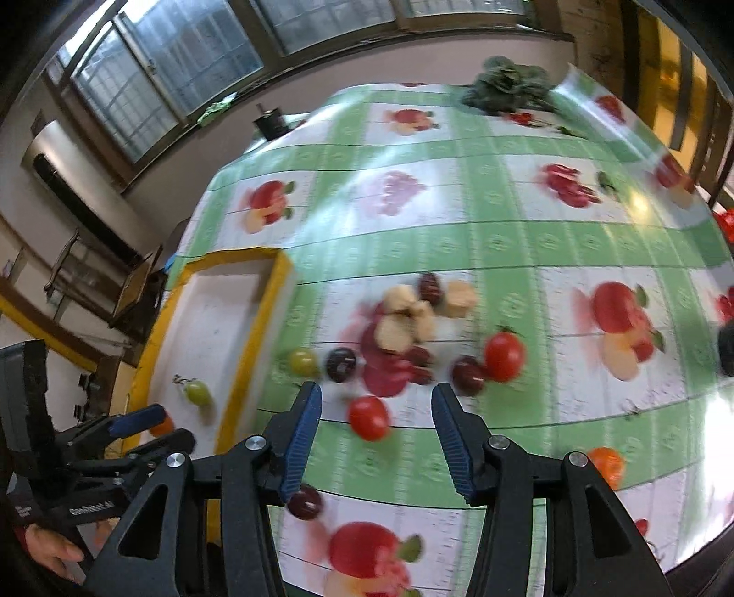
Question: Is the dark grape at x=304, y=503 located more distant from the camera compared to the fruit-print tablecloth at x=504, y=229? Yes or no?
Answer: no

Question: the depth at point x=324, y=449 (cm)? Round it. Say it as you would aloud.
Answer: twenty centimetres

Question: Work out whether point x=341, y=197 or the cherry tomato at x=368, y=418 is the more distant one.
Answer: point x=341, y=197

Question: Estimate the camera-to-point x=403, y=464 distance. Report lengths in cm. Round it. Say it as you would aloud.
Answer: eighteen centimetres

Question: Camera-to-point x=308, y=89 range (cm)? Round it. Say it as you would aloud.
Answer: ninety-five centimetres

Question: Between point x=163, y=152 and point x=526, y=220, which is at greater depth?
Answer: point x=163, y=152

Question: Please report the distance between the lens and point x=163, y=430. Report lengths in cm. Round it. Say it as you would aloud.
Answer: twenty-three centimetres

